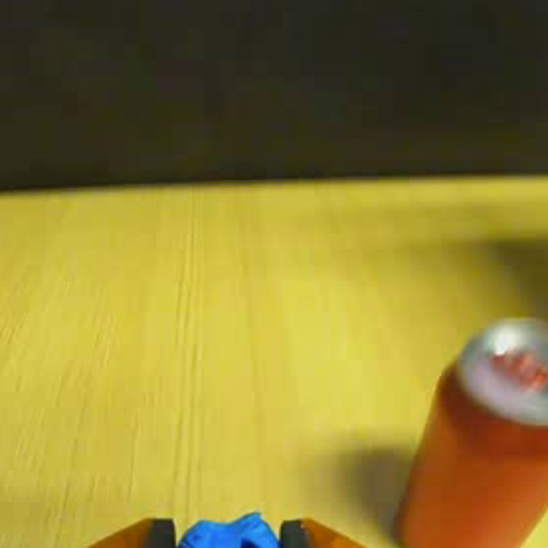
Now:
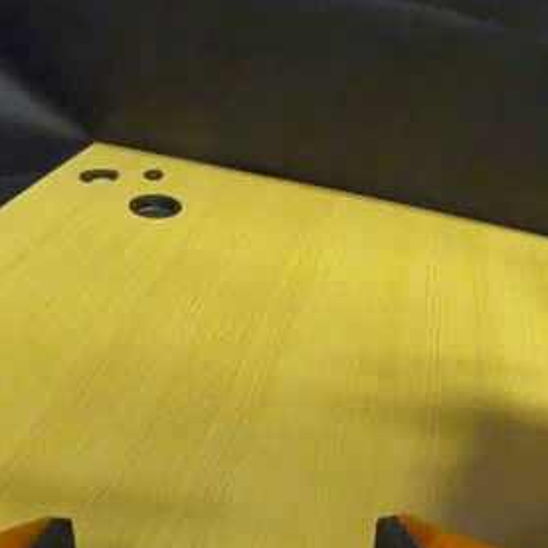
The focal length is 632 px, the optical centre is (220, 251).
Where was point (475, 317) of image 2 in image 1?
[253, 314]
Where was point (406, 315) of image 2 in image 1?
[153, 336]
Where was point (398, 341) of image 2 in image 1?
[142, 377]
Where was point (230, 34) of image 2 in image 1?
out of view
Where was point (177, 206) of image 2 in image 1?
out of view
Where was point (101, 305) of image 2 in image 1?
out of view
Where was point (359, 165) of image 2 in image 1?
[70, 154]
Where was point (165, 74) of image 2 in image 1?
out of view
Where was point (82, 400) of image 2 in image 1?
out of view
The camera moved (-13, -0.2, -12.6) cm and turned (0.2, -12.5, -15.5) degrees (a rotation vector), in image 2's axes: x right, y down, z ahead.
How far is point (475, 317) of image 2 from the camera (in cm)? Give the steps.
Match in image 1: (253, 314)
Lens distortion: too large to triangulate
Depth ≈ 52.6 cm
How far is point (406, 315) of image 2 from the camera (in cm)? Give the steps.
Match in image 1: (153, 336)
Lens distortion: too large to triangulate
Depth ≈ 51.9 cm
